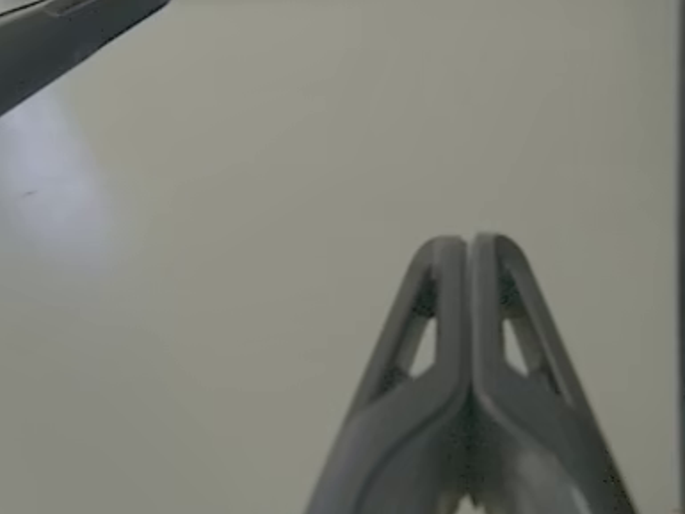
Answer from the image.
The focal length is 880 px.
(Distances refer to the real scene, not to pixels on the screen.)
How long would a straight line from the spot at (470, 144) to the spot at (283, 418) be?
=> about 46.8cm
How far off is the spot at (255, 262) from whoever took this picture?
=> about 99.0cm
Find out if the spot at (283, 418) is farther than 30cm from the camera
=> yes
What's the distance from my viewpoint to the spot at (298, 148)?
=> about 120.0cm
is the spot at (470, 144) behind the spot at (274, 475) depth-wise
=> yes
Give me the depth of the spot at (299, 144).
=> about 120.6cm
